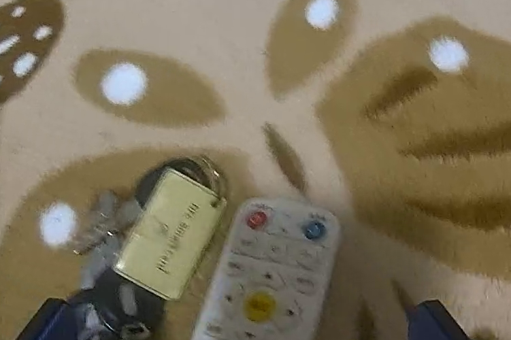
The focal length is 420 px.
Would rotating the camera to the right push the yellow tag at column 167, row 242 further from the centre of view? yes
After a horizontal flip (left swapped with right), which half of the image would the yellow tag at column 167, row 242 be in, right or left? right
